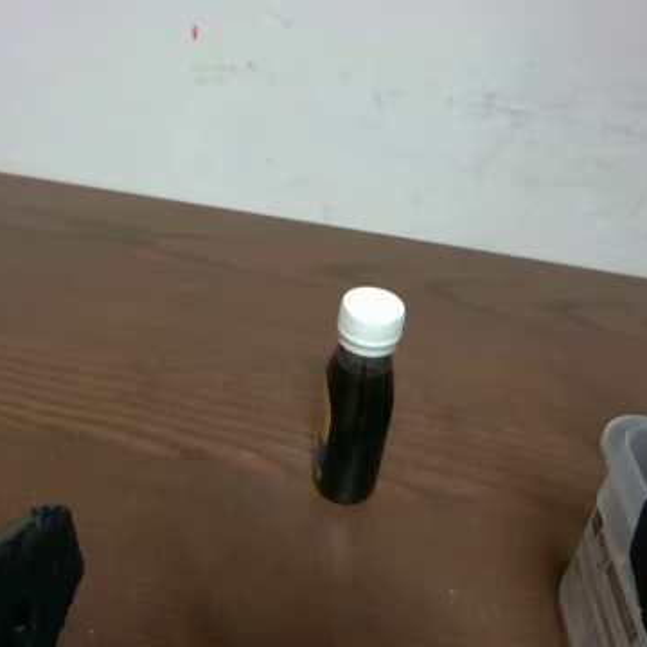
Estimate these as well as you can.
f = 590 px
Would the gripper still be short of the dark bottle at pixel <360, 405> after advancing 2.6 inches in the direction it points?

yes

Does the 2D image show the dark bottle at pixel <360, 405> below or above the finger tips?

above

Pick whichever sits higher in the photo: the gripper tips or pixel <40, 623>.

the gripper tips

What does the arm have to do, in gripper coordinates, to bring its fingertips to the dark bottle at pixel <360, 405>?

0.3 inches to the right / 3.3 inches down / 6.3 inches forward

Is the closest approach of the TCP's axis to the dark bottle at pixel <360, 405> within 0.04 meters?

no

